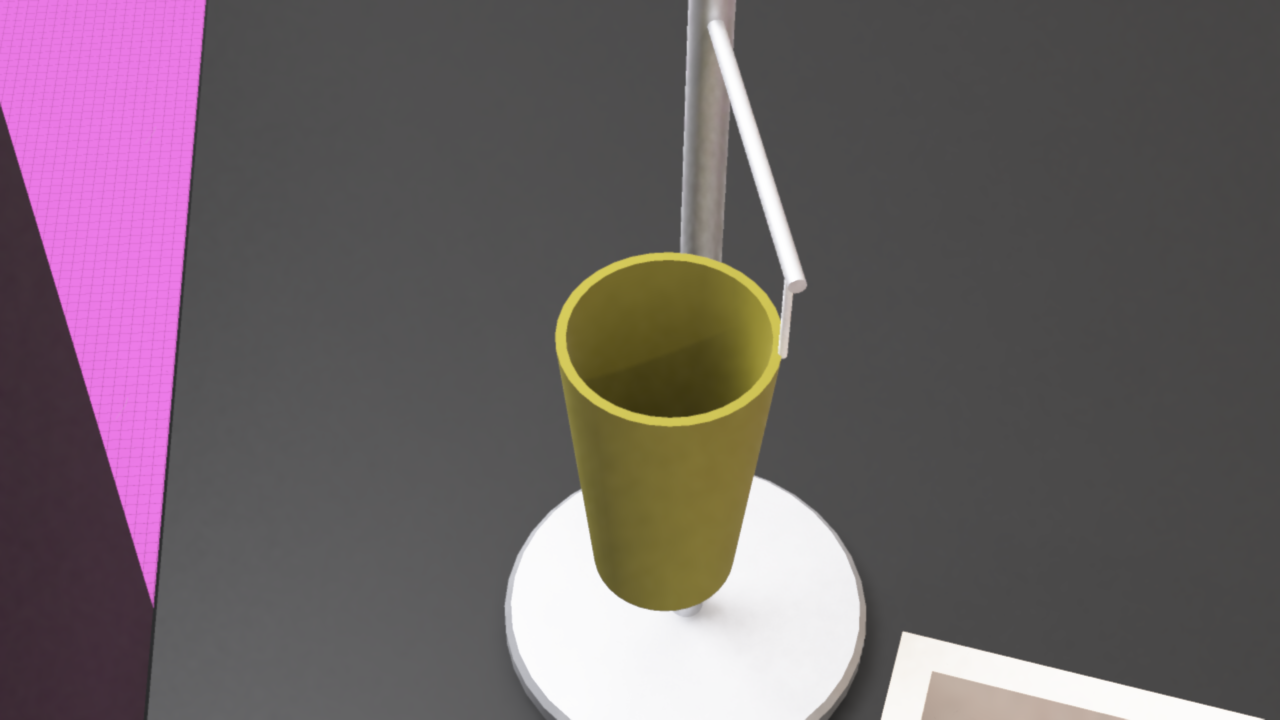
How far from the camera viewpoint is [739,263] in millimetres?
1045

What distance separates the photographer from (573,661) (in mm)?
883

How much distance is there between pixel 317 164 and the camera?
1.087m

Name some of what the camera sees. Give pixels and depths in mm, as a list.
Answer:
- cup (663, 467): 608 mm

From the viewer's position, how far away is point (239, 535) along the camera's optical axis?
0.939 meters

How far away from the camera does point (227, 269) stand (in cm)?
104.0

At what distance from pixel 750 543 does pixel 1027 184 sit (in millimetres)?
276

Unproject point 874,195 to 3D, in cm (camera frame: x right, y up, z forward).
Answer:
(11.8, 8.3, 107.6)

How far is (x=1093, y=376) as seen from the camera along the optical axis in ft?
3.284

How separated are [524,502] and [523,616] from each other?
7.1cm

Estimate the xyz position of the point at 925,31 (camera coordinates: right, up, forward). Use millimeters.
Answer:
(155, 178, 1155)

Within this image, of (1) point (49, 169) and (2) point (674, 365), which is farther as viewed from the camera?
(1) point (49, 169)

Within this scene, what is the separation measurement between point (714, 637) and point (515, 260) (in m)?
0.244

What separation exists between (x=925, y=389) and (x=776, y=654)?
0.172m

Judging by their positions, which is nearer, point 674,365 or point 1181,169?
point 674,365

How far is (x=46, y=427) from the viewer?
158.0 centimetres

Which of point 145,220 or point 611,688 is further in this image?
point 145,220

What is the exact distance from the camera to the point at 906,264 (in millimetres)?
1046
